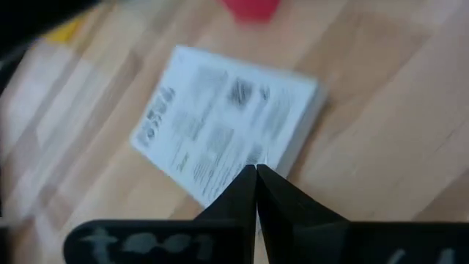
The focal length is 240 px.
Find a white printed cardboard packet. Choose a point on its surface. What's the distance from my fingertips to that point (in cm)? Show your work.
Where the fingertips would meet: at (258, 176), depth ≈ 11.0 cm
White printed cardboard packet: at (231, 110), depth ≈ 13.3 cm
Ahead = object depth - fingertip depth = 13.3 - 11.0 = 2.3 cm
Right of the fingertips ≈ -1.2 cm
Down from the fingertips ≈ -3.3 cm
Straight-line distance = √(ahead² + right² + down²) = √(2.3² + (-1.2)² + (-3.3)²) = 4.2 cm
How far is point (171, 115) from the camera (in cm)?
15.8
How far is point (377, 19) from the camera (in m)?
0.119
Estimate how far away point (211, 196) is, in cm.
12.5
